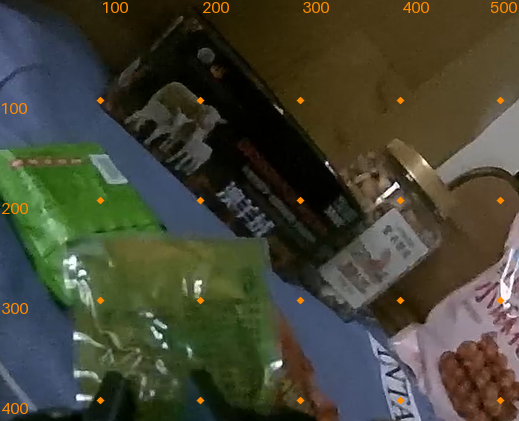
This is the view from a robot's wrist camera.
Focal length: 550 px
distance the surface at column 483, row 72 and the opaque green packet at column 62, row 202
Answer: approx. 45.1 centimetres
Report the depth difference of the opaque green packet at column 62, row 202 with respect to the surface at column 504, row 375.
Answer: approx. -33.1 centimetres
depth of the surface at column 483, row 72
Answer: approx. 50.1 centimetres
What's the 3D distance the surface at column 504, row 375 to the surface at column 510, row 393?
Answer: approx. 2.2 centimetres
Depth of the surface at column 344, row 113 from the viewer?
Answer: approx. 50.8 centimetres
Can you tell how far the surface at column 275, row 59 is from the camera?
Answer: approx. 47.4 centimetres
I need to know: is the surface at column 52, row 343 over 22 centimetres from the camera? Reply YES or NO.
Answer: NO
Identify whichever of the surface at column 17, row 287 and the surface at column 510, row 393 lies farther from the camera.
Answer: the surface at column 510, row 393
